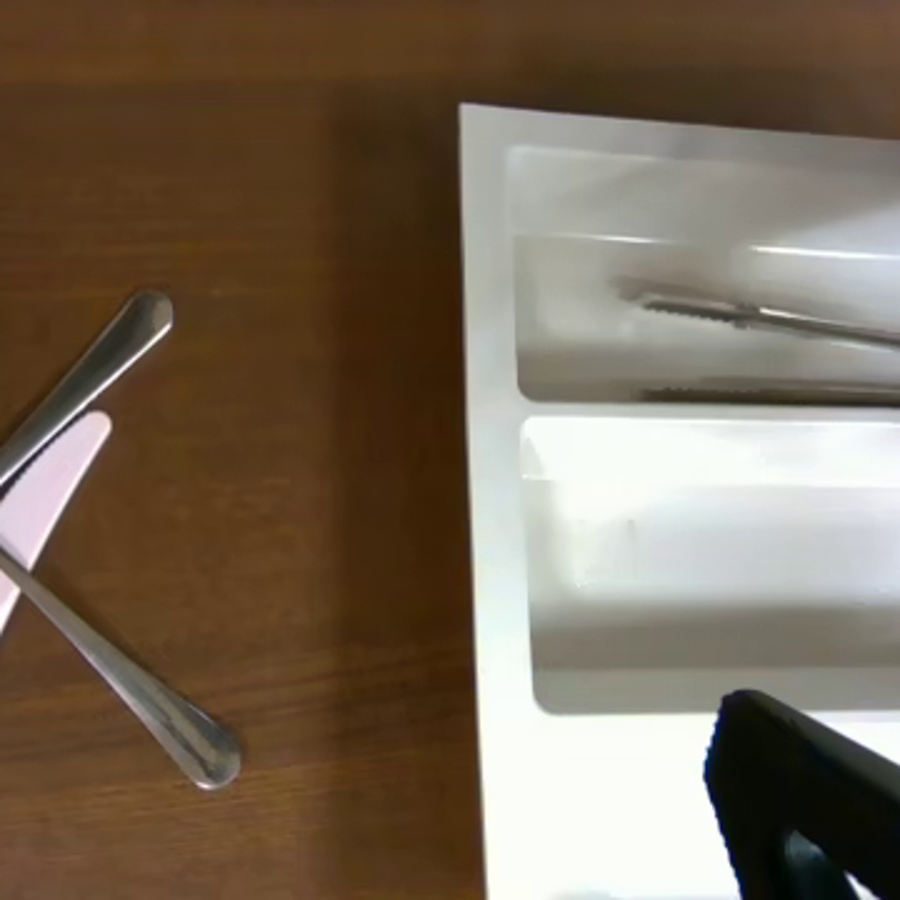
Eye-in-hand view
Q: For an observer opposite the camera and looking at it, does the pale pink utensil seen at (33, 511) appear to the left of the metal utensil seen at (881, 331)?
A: no
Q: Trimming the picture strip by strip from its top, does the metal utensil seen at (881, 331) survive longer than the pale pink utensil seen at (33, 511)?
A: no
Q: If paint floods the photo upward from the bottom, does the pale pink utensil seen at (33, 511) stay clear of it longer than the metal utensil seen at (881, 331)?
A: no
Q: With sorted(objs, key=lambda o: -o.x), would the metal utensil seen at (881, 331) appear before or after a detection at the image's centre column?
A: before
